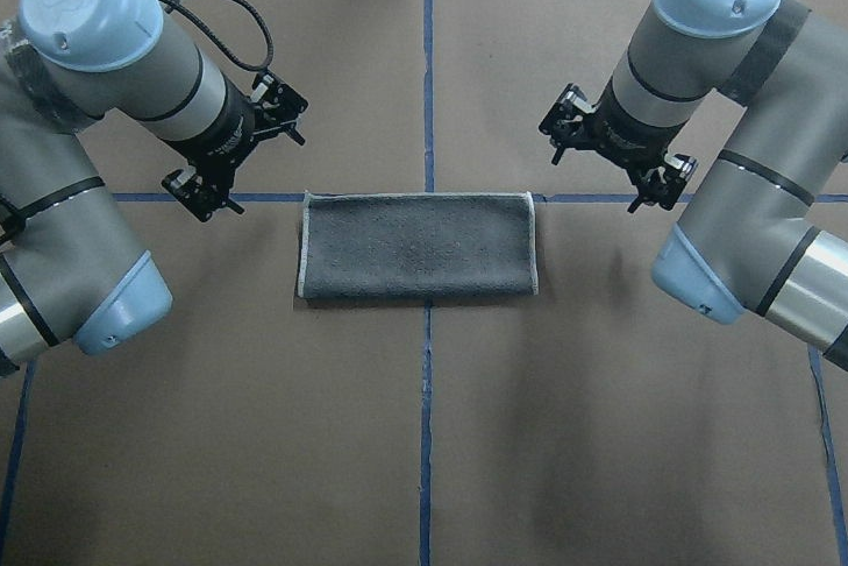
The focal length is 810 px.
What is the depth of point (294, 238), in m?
0.880
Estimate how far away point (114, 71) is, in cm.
53.6
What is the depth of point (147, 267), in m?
0.586
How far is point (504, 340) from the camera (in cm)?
84.3
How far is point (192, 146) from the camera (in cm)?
66.0
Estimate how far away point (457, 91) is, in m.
0.944
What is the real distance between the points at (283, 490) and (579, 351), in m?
0.327
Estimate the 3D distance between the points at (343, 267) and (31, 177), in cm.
35.9
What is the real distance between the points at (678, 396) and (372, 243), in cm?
35.3
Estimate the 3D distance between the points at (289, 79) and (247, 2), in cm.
12.4
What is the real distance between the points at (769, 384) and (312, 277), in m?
0.480
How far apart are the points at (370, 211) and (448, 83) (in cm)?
18.9
